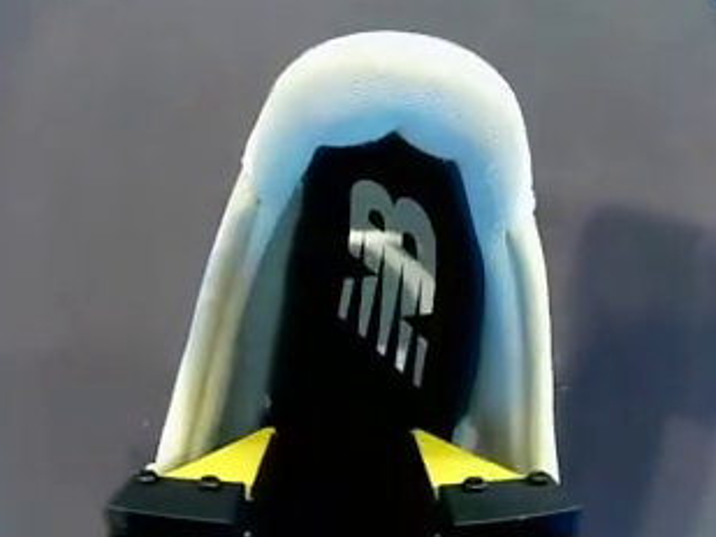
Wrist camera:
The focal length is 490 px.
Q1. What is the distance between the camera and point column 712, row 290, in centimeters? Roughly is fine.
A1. 20 cm.

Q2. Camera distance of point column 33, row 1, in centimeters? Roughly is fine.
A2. 18 cm.

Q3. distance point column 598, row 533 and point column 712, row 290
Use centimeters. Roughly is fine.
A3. 13 cm.

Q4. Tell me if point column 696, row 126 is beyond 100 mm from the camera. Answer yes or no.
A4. Yes.

